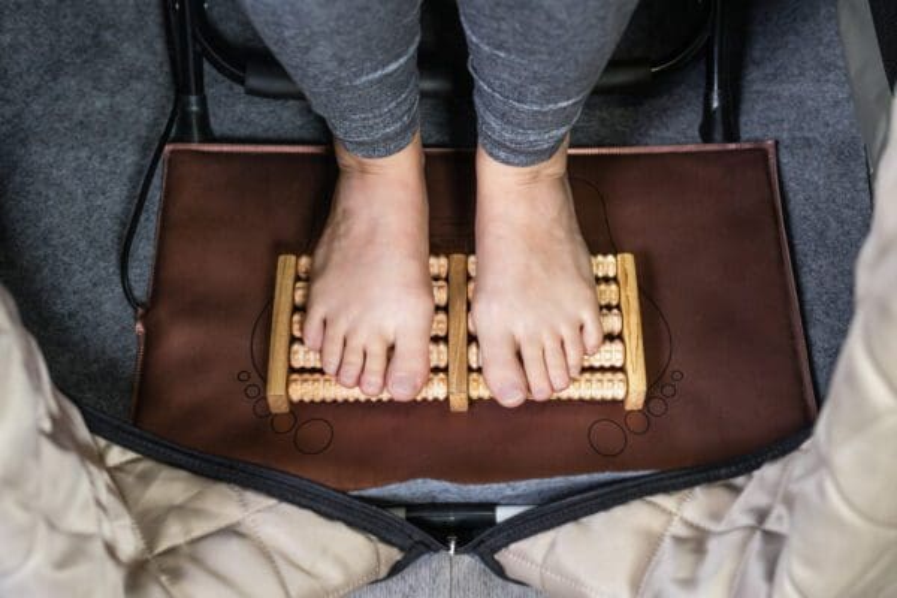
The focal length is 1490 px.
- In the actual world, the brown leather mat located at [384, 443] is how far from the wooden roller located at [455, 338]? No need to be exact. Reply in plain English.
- I get 10 cm.
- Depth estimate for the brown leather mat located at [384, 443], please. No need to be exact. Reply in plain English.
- Around 112 cm.
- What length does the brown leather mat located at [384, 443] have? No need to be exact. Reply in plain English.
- That's around 52 cm.
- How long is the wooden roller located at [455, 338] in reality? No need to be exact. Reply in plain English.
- Maybe 28 cm.
